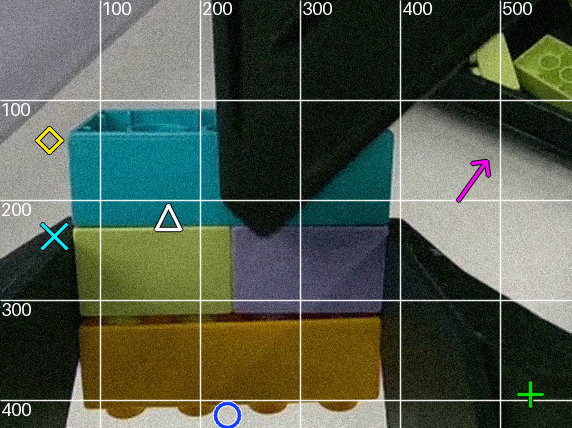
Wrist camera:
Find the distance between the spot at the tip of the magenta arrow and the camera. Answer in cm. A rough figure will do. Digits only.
40

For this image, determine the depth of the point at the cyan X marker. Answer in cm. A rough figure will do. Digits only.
13

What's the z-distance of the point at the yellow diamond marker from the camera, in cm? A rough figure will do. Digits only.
53

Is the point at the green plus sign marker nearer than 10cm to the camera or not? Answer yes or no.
Yes

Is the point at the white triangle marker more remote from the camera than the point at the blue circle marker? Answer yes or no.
No

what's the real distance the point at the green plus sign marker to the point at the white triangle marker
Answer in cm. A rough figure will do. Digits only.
8

